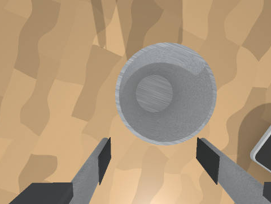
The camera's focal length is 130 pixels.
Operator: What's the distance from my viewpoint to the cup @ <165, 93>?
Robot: It's 177 mm away.
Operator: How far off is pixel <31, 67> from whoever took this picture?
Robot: Maybe 182 mm.
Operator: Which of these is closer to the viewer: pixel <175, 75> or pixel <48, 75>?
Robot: Closer: pixel <175, 75>
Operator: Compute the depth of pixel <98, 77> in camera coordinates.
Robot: Roughly 182 mm.
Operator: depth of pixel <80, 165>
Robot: Pixel <80, 165> sits about 193 mm away.
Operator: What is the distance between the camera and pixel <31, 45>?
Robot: I'd estimate 180 mm.
